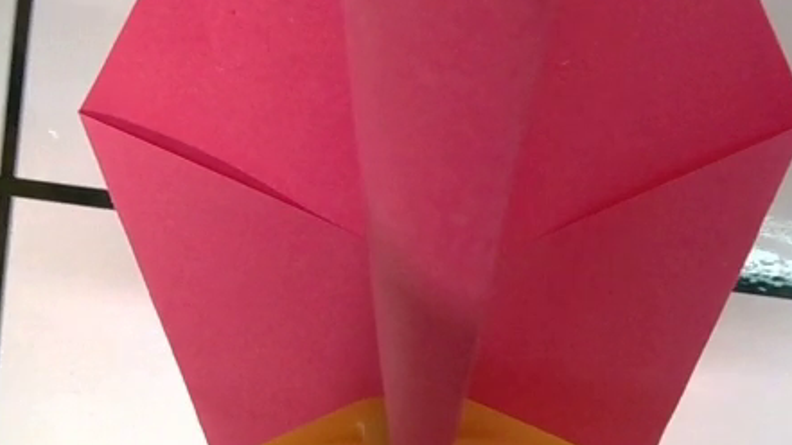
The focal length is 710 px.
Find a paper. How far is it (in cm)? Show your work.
Position in the image: (514, 243)
Edge pixels: (122, 218), (761, 12)
Span in the image = √((761 - 122)² + (218 - 12)²) = 671 px
Physical span ≈ 8.7 cm
Depth = focal length · physical span / span in the image = 710 · 8.7 / 671 = 9.2 cm
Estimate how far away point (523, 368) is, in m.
0.090
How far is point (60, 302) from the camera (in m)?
0.148
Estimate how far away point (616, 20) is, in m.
0.088
